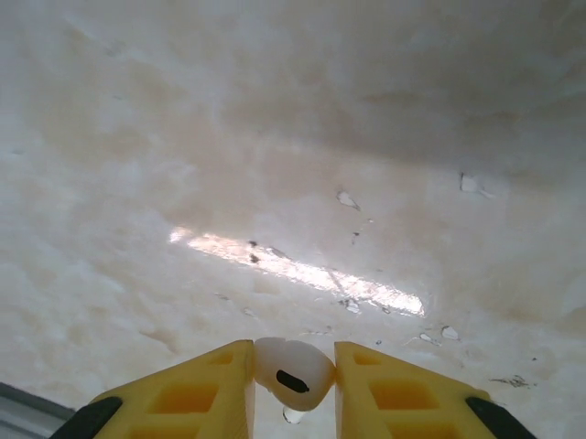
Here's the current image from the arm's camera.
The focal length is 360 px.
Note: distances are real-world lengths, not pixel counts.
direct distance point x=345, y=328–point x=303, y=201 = 0.069 m
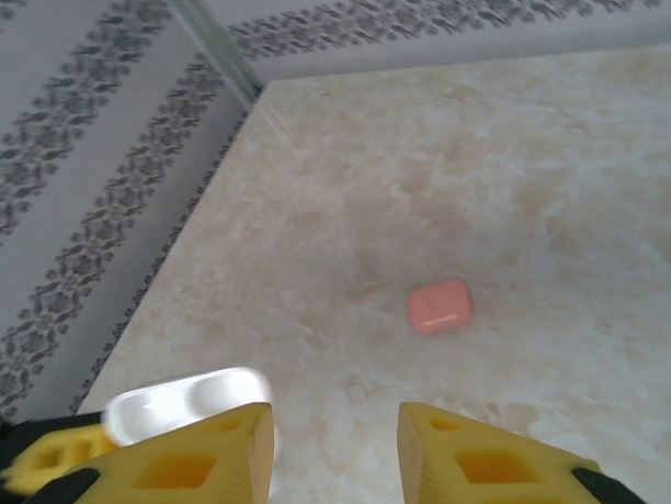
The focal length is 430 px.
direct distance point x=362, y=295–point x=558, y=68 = 0.353 m
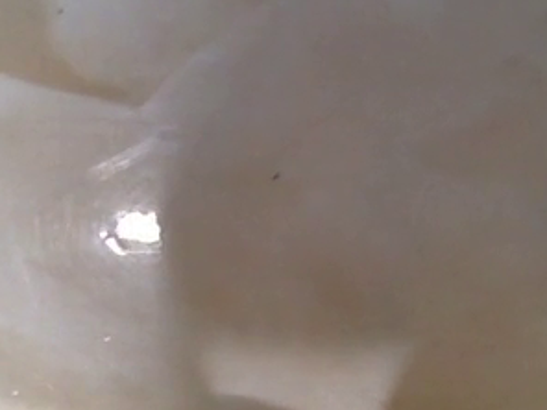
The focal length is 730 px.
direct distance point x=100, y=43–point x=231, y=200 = 0.021 m
